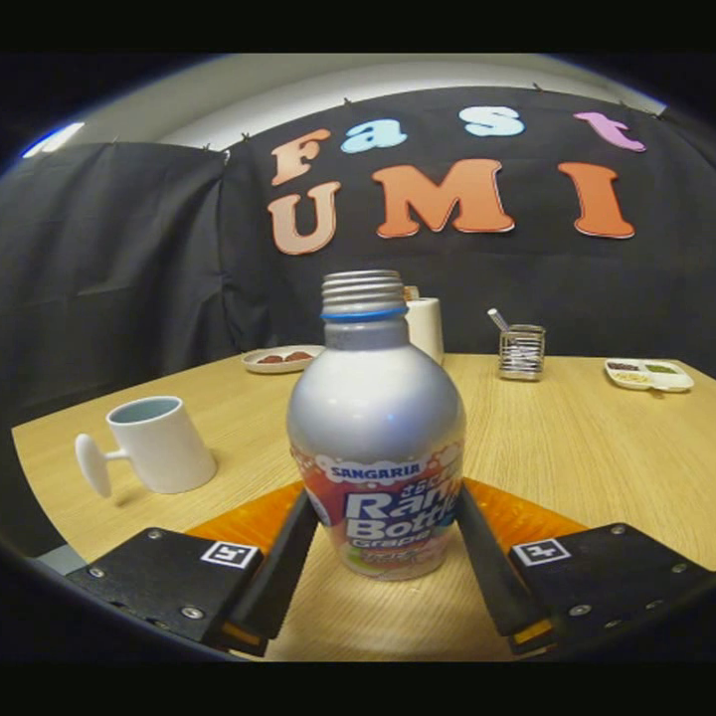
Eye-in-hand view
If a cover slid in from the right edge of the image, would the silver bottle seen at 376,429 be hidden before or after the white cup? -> Before
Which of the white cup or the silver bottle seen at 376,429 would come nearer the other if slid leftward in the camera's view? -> The silver bottle
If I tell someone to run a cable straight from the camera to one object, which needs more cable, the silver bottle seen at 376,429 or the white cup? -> The white cup
